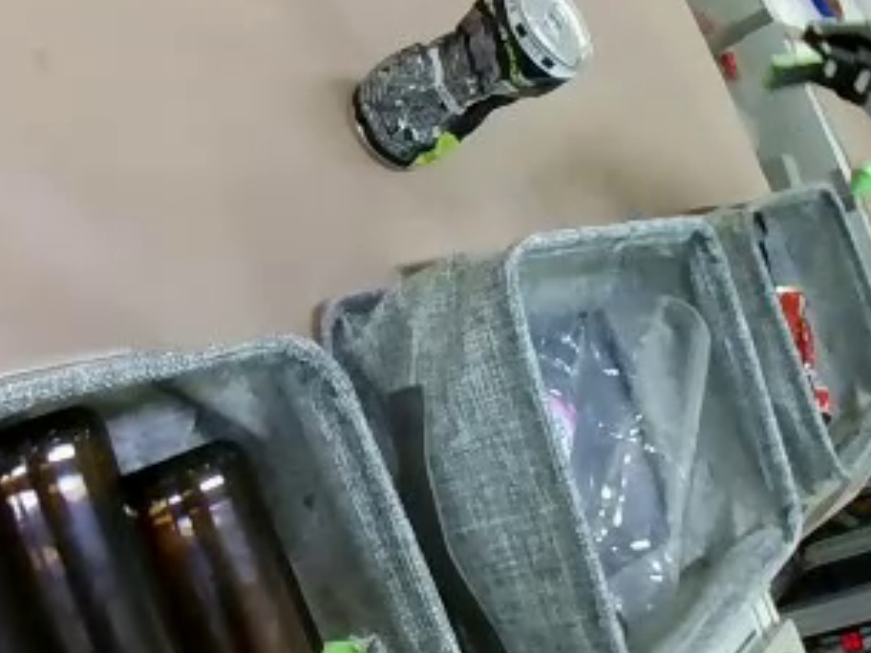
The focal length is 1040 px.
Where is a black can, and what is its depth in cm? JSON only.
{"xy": [520, 44], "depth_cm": 48.7}
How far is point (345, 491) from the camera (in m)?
0.385
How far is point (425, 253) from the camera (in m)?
0.573
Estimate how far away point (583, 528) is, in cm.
42.1
